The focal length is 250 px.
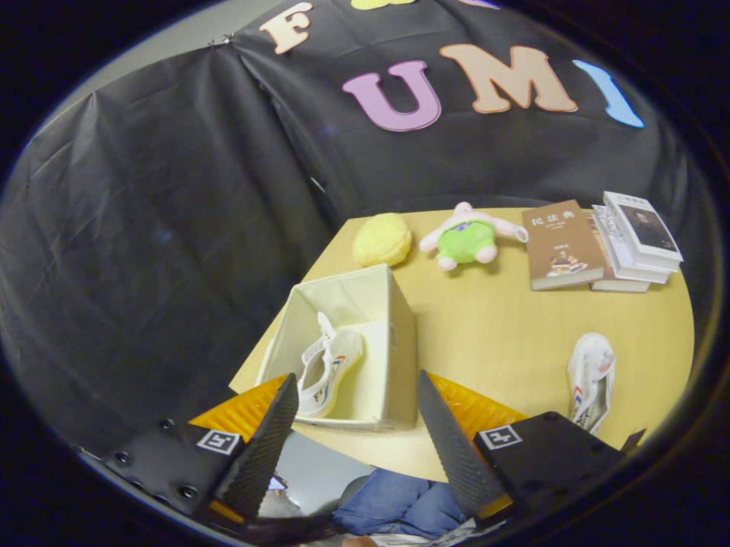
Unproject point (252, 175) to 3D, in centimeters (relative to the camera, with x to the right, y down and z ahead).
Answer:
(-41.3, -42.5, 79.6)

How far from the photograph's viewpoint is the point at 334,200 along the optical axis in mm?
1061

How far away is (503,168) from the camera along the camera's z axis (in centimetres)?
71.1

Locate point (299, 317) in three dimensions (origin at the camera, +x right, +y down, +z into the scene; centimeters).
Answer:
(-12.1, 9.1, 44.0)

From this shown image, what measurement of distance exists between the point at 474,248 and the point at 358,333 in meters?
0.32

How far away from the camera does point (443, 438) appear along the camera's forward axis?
86 mm

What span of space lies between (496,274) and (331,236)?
30.10 inches

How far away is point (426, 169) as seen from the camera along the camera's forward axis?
84.7cm

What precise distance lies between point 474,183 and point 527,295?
58.3 cm

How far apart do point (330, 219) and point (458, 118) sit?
0.73m

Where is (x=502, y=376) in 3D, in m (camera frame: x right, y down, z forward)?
(0.225, 0.189, 0.330)

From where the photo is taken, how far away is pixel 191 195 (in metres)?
0.61

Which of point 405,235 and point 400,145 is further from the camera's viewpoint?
point 400,145

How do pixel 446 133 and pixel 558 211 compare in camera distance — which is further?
pixel 446 133

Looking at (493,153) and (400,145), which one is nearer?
(493,153)

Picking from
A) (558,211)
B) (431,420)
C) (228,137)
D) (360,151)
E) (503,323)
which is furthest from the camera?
(360,151)

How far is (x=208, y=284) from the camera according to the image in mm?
665

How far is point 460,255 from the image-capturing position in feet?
1.68

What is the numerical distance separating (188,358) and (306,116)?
110.9cm

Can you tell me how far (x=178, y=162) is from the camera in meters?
0.55

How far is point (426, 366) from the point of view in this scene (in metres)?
0.40

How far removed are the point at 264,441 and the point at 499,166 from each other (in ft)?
3.18

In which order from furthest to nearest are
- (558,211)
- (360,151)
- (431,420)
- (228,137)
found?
(360,151)
(228,137)
(558,211)
(431,420)
